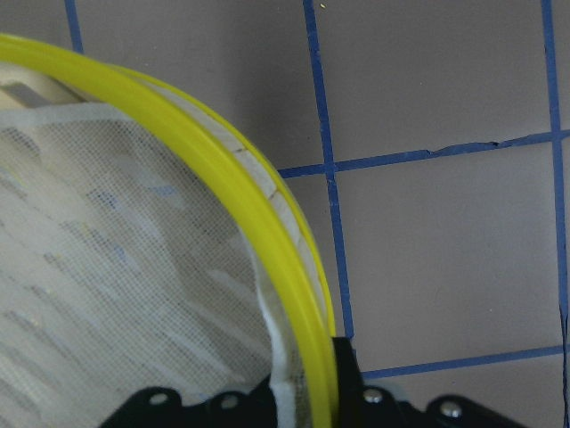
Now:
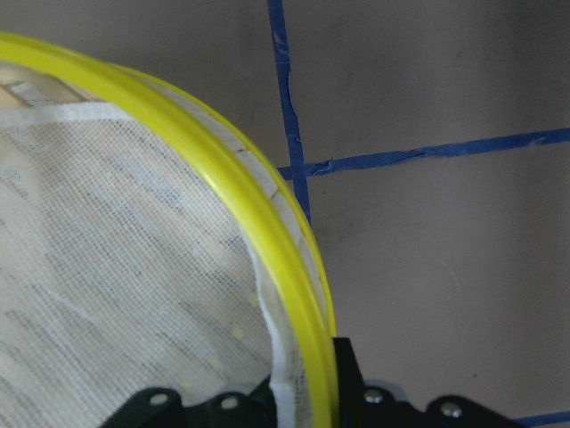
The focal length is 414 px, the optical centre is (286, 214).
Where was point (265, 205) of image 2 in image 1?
moved
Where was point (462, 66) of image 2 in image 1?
hidden
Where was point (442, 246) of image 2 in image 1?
hidden
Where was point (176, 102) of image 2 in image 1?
moved
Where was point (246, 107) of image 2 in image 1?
hidden
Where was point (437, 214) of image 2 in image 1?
hidden
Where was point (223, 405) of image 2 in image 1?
on the gripper
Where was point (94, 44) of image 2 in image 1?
out of view
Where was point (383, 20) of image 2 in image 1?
hidden
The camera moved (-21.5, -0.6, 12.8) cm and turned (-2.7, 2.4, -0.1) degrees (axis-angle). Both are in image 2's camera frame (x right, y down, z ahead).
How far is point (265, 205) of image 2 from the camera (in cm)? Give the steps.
Same point in image 1: it moved, so can't triangulate
Estimated depth ≈ 11.9 cm
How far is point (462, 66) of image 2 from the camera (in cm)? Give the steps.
Same point in image 1: hidden, so can't triangulate
Estimated depth ≈ 29.2 cm
